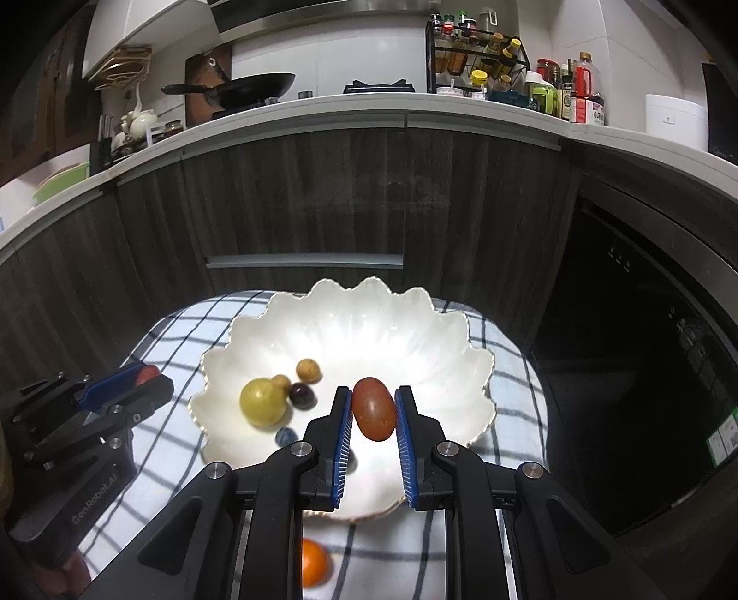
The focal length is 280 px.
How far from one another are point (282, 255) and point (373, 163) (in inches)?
13.31

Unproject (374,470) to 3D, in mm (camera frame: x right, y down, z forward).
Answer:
(2, 133, 224)

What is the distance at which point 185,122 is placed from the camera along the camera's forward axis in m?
0.883

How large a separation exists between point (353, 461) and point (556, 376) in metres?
0.605

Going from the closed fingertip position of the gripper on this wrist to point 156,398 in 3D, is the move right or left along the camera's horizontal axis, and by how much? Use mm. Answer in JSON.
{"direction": "left", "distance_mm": 123}

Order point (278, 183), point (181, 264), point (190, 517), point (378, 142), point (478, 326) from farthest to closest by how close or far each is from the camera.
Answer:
point (181, 264), point (278, 183), point (378, 142), point (478, 326), point (190, 517)

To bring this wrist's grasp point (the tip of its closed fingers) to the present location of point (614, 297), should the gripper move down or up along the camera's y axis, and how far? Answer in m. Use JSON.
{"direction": "up", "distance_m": 0.073}

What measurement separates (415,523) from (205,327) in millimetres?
397

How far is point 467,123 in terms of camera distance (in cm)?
46.6

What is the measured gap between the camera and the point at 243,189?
23.82 inches

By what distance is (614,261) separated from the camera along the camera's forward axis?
14.68 inches

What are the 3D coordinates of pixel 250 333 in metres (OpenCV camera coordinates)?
(-0.145, 0.018, 0.315)

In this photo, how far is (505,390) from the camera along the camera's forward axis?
0.950 ft

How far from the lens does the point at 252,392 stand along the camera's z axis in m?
0.245

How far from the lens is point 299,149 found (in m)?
0.541

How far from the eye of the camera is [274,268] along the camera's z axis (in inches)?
29.01

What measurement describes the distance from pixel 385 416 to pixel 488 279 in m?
0.667

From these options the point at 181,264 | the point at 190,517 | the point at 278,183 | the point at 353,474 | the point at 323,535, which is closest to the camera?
the point at 190,517

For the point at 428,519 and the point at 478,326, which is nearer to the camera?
the point at 428,519

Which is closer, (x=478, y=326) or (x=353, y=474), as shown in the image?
(x=353, y=474)

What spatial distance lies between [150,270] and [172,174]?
39.4 cm

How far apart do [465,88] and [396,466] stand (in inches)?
37.67

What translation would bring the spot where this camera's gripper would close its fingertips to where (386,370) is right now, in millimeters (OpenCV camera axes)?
(14, 24, 197)

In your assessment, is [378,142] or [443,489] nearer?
[443,489]

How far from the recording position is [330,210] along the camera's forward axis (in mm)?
628

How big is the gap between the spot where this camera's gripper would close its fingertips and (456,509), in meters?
0.080

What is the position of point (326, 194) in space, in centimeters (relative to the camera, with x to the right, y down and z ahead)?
(-10.6, -28.5, 60.4)
